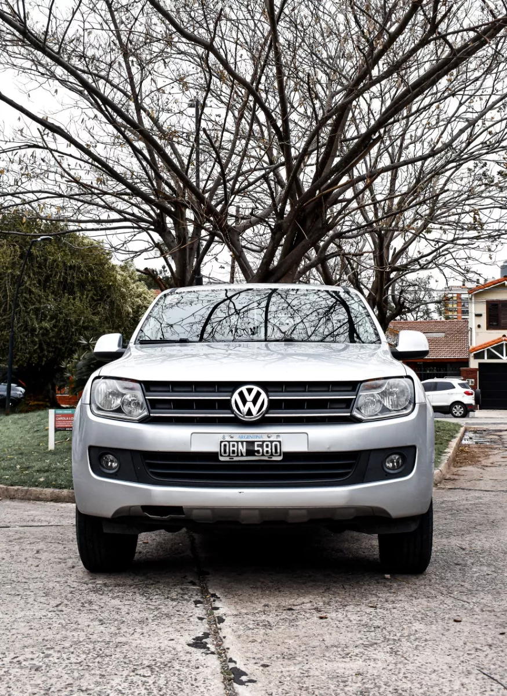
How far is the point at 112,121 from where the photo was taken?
400 inches

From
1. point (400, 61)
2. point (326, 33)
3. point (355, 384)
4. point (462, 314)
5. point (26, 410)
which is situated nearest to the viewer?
point (355, 384)

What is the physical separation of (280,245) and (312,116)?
79.8 inches

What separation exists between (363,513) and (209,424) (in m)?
0.91

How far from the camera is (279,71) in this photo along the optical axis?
9453mm

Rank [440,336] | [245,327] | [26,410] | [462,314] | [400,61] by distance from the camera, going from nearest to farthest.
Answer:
1. [245,327]
2. [400,61]
3. [26,410]
4. [440,336]
5. [462,314]

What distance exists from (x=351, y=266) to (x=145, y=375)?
11662mm

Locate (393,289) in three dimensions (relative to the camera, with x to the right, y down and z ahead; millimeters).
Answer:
(3336, -1399, 18734)

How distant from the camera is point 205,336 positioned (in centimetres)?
524

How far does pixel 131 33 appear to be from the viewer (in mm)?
10180

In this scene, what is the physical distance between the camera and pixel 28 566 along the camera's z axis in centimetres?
483

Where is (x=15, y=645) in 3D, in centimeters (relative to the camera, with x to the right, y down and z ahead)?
(-101, 126, 334)

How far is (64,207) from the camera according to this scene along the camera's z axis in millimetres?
12102

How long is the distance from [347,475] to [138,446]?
1.09 m

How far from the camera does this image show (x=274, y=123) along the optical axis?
9.69 m

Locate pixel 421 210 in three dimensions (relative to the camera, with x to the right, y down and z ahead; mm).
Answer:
(2852, -2336, 13367)

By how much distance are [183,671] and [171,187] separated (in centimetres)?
914

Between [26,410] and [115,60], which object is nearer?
[115,60]

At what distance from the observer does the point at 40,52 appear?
9289mm

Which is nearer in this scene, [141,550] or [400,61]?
[141,550]

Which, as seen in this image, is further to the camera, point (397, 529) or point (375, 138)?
point (375, 138)

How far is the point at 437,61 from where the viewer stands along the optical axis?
31.6 ft

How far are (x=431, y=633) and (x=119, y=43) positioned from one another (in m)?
8.65
